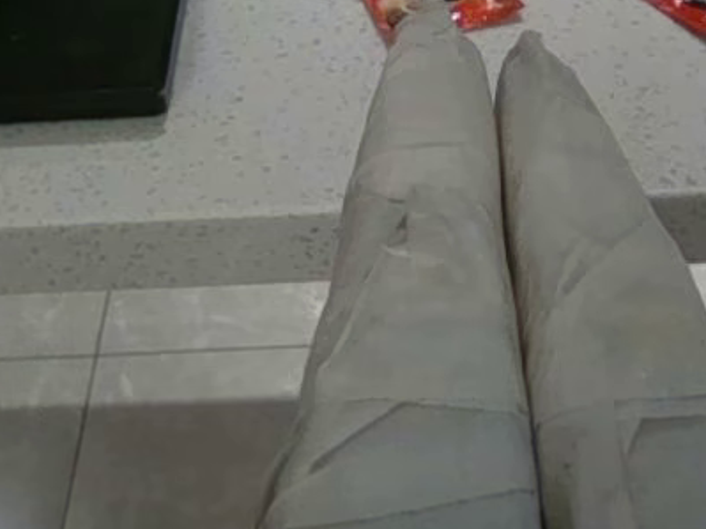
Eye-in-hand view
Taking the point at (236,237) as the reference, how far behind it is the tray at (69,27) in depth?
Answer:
3 inches.
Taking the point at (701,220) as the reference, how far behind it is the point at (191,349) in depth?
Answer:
40 inches.
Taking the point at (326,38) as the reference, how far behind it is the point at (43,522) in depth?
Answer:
33 inches.
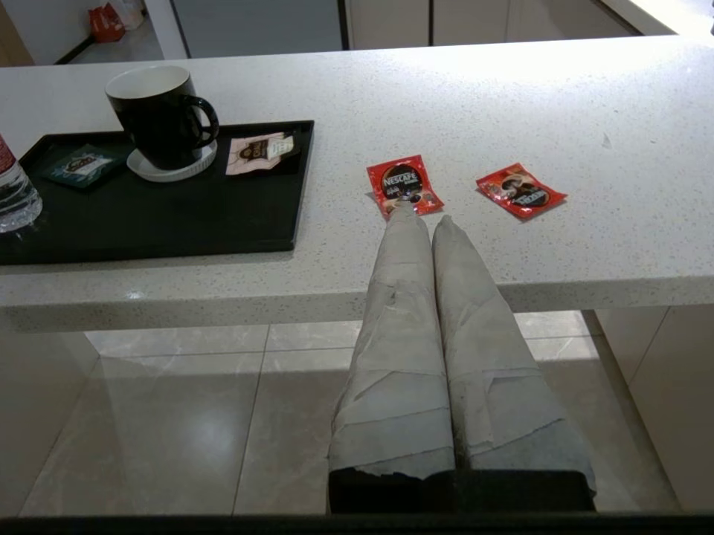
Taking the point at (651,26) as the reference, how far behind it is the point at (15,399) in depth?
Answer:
10 inches.
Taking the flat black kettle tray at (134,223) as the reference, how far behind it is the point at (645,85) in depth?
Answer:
6 inches.
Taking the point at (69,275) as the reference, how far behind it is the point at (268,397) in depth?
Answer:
34 inches.
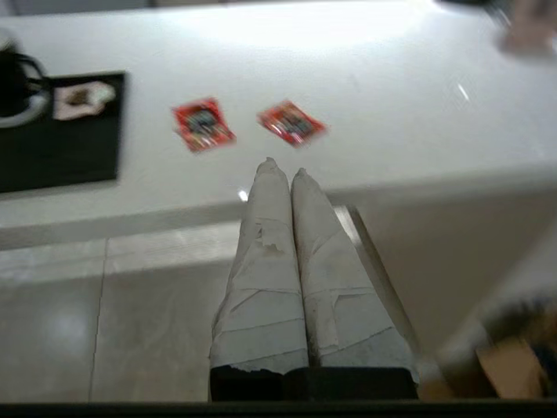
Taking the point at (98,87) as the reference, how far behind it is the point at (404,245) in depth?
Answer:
27 inches.
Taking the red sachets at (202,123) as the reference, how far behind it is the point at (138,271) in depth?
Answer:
32 inches.
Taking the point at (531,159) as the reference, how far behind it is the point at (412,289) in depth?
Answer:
27 inches.
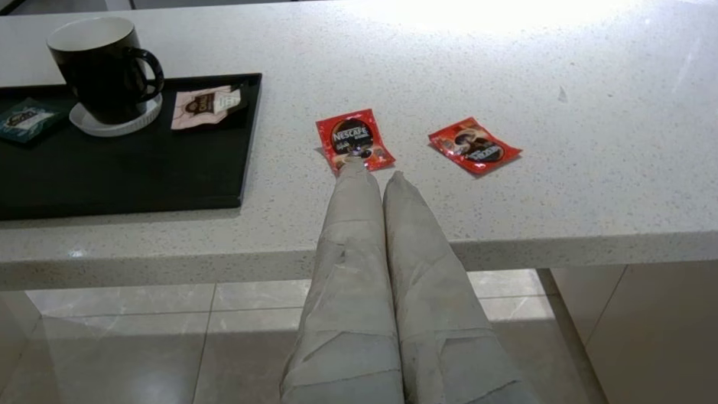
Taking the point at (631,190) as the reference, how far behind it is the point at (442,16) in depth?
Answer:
13 inches.
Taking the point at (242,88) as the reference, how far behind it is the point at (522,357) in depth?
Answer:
27 inches.
